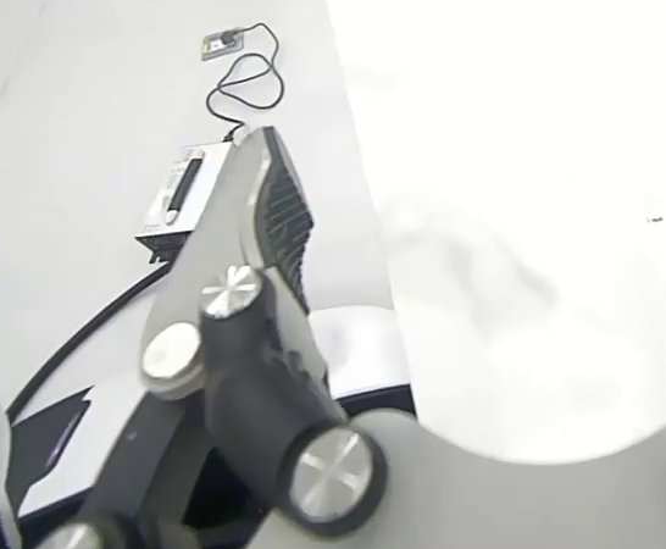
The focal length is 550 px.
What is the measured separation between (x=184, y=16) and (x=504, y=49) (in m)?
1.731

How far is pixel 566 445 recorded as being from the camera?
0.358m

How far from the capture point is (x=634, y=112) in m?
0.428

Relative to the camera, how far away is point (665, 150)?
0.402 meters

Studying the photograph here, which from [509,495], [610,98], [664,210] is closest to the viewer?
[509,495]

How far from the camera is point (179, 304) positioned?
0.342 feet

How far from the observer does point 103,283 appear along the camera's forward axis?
1.504m

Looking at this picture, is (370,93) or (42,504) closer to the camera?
(370,93)

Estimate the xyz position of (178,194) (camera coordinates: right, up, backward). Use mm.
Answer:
(-334, 200, -1460)

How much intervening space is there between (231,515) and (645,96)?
0.659 m

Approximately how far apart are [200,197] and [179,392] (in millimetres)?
1384

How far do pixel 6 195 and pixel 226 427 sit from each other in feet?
6.120

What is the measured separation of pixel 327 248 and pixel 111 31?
1266 mm

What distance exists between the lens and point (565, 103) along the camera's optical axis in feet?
1.512

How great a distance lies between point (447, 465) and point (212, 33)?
2.010 metres

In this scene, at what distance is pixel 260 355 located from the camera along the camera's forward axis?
9.1 cm

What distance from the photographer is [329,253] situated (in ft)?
4.335

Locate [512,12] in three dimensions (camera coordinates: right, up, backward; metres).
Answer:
(0.180, 0.277, -0.536)

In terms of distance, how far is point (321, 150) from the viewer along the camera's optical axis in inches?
57.72

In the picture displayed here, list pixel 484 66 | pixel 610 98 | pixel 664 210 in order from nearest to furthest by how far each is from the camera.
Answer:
pixel 664 210, pixel 610 98, pixel 484 66

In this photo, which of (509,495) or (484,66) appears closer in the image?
(509,495)

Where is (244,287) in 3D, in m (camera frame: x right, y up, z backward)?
(-0.012, -0.001, -0.099)

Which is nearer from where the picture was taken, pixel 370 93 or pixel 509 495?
pixel 509 495
